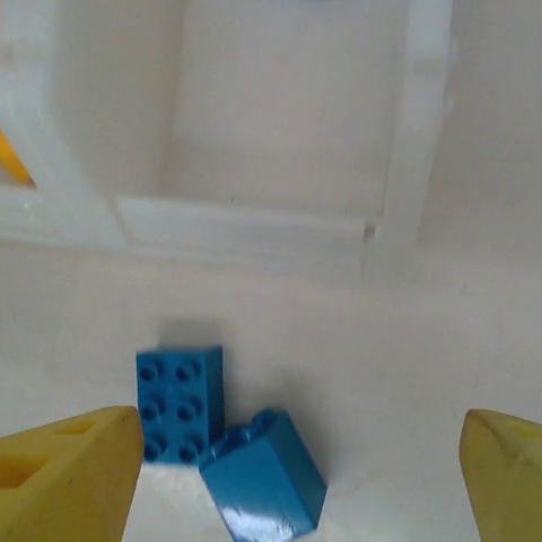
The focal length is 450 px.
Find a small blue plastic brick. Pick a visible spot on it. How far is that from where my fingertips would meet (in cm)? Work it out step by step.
Where the fingertips would meet: at (302, 429), depth ~ 9.4 cm
Small blue plastic brick: at (267, 486), depth ~ 16.2 cm
Forward = object depth - fingertip depth = 16.2 - 9.4 = 6.8 cm
Right of the fingertips ~ -1.2 cm
Down from the fingertips ~ 4.5 cm
Straight-line distance = sqrt(forward**2 + right**2 + down**2) = sqrt(6.8**2 + (-1.2)**2 + 4.5**2) = 8.2 cm
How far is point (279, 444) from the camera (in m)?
0.17
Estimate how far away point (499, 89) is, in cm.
17.7
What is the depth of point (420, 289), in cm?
18.2
